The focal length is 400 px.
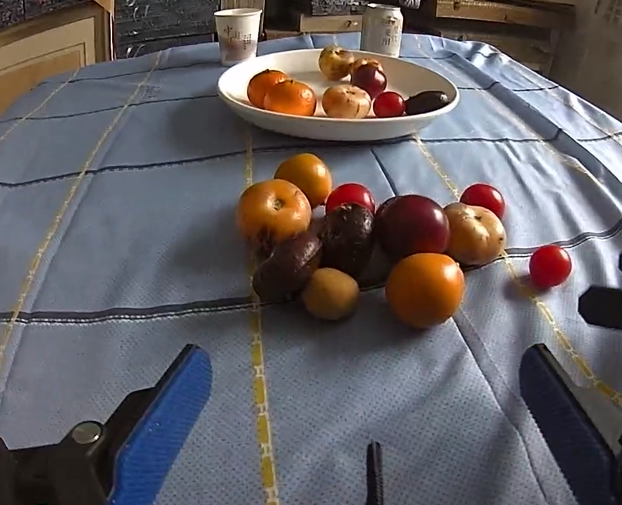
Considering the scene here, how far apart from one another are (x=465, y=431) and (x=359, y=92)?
30.7cm

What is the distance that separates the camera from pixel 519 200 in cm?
29.3

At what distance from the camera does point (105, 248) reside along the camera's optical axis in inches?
9.74

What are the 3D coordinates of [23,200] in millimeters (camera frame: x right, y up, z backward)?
(-257, 42, -289)

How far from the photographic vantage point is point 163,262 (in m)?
0.238

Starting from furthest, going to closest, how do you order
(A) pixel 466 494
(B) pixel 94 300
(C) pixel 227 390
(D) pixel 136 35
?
1. (D) pixel 136 35
2. (B) pixel 94 300
3. (C) pixel 227 390
4. (A) pixel 466 494

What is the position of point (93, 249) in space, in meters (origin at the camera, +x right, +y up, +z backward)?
(-0.149, 0.001, -0.247)

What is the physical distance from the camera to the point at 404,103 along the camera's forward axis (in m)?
0.365

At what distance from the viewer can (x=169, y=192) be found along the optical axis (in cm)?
29.5

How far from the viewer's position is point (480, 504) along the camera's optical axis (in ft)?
0.392

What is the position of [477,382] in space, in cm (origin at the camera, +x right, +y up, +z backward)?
(7.6, -6.2, -16.9)

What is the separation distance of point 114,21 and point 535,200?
145.2cm

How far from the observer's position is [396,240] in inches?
8.00

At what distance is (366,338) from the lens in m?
0.197

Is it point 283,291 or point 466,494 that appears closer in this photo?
point 466,494

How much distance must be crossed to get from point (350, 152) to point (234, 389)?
0.232 meters

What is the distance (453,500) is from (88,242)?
263mm

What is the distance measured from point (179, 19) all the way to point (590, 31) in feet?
5.503

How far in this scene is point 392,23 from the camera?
543 millimetres

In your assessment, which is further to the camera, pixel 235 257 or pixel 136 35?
pixel 136 35

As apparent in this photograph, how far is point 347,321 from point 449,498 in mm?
103

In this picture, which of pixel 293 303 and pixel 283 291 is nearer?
pixel 283 291

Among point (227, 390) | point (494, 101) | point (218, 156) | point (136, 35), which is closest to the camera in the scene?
point (227, 390)
